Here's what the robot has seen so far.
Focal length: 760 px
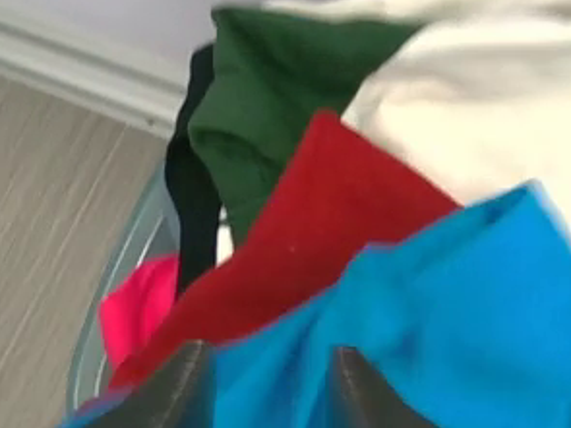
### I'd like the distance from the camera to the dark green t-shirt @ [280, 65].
Approx. 34.0 centimeters

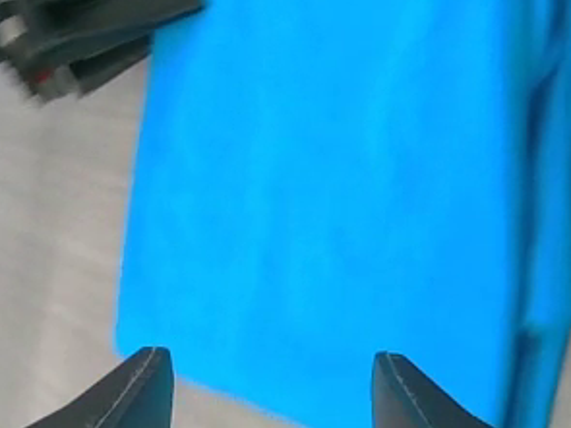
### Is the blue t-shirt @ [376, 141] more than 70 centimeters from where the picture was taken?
Nope

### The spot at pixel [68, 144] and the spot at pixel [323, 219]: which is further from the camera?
The spot at pixel [68, 144]

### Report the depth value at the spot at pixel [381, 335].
Approx. 26.5 centimeters

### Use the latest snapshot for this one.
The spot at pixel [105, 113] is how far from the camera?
Approx. 47.0 centimeters

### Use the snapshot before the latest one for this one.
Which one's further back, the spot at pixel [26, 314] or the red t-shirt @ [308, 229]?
The spot at pixel [26, 314]

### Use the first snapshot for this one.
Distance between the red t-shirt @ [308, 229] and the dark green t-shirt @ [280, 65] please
Approx. 8.8 centimeters

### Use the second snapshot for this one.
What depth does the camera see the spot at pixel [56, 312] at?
Approx. 49.8 centimeters

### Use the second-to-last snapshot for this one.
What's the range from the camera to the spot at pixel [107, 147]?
Approx. 51.0 centimeters

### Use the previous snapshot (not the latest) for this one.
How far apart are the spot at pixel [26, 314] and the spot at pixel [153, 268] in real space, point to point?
Approx. 13.7 centimeters

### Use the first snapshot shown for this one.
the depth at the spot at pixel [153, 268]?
Approx. 38.6 centimeters

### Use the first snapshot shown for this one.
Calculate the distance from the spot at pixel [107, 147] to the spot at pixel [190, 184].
Approx. 17.6 centimeters

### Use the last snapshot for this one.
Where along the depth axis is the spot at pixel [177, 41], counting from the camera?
Approx. 37.3 centimeters

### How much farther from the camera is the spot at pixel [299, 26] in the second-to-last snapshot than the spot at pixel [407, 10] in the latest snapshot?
6.5 centimeters

